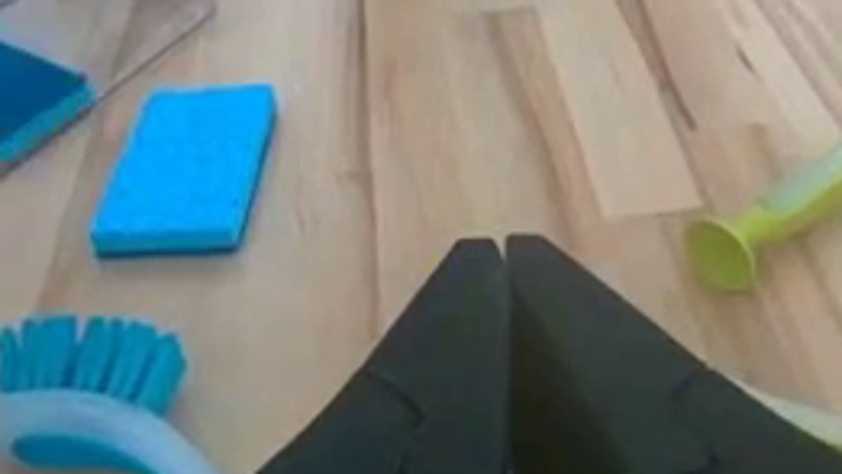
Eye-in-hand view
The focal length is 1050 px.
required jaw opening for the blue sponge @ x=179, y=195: 2.6 inches
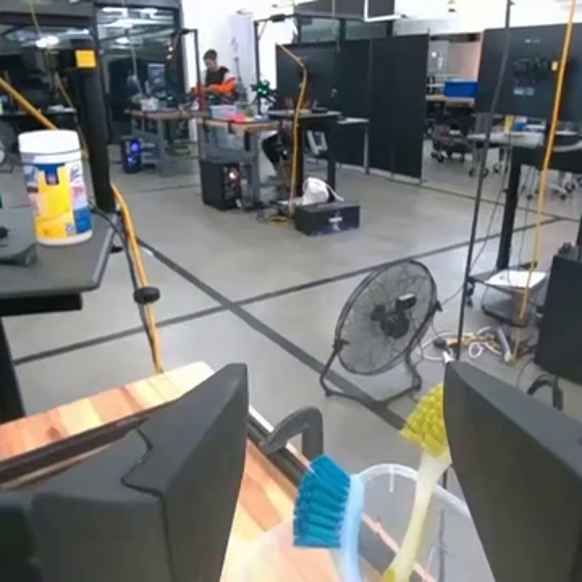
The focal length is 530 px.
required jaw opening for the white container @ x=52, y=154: 4.0 inches
